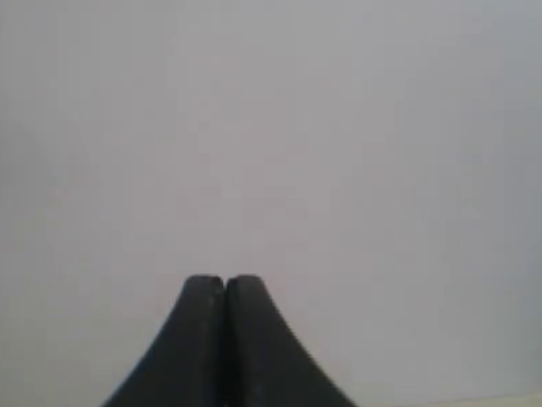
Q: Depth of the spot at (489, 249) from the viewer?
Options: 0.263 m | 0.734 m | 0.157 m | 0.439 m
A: 0.734 m
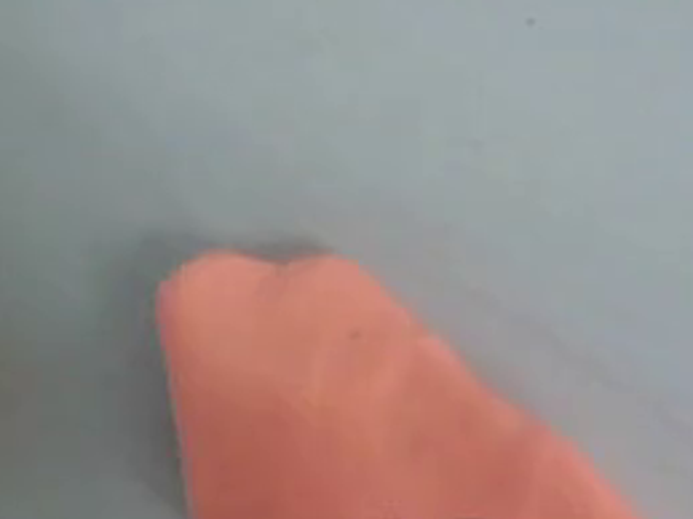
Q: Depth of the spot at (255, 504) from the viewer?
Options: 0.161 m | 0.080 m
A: 0.161 m
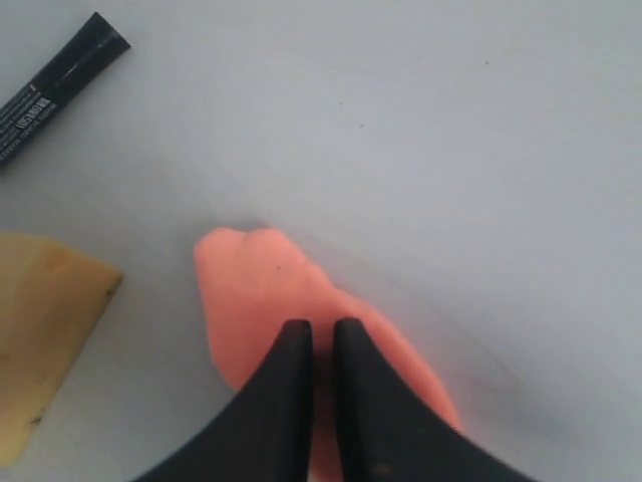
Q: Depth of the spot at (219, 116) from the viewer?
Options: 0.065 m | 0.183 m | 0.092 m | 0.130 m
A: 0.183 m
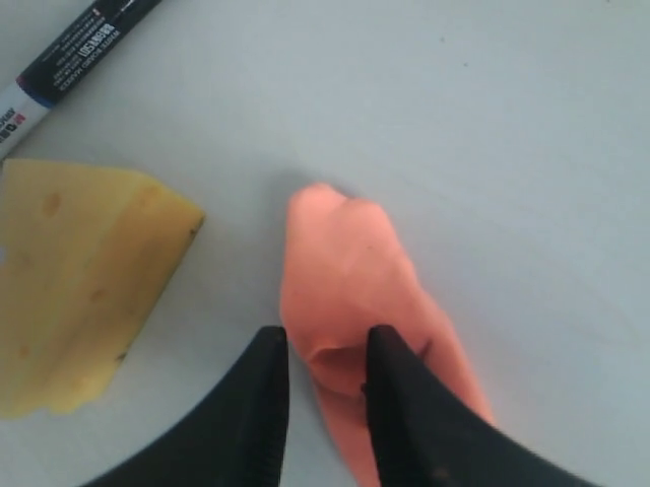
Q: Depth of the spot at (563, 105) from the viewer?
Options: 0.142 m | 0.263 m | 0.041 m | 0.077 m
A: 0.142 m
